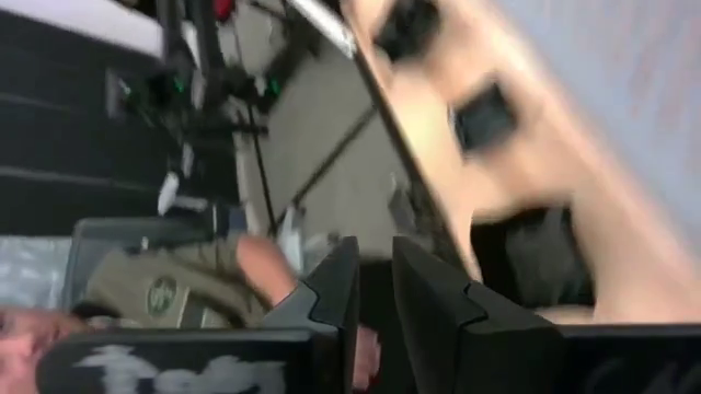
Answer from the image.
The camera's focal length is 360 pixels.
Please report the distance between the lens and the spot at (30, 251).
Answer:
1.82 metres
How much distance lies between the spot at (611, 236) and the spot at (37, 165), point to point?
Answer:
2.77 metres
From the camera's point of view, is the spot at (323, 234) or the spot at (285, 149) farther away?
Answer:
The spot at (285, 149)
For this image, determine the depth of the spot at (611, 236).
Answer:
0.27 metres
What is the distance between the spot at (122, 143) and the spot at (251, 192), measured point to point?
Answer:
0.97 metres
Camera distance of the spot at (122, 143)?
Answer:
2.49 metres
